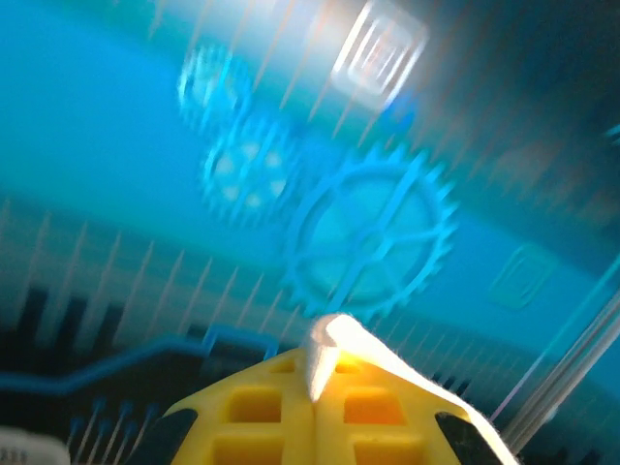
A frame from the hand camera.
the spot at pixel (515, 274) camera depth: 0.672 m
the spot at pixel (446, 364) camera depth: 0.722 m
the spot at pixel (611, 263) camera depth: 0.733 m
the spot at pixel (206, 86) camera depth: 0.405 m
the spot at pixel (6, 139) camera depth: 0.371 m
